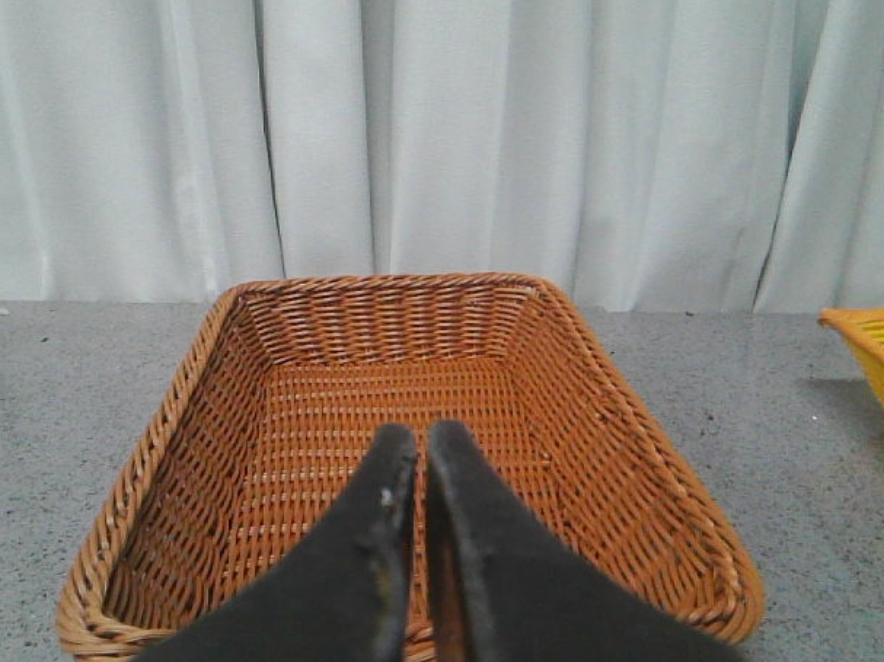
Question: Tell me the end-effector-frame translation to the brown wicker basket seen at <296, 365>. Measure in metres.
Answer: Left: 0.08 m; down: 0.15 m; forward: 0.37 m

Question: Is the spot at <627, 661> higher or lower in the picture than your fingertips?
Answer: Lower

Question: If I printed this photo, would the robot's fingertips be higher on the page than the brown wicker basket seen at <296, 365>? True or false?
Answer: False

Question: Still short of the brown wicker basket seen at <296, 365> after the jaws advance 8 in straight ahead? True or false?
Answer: True

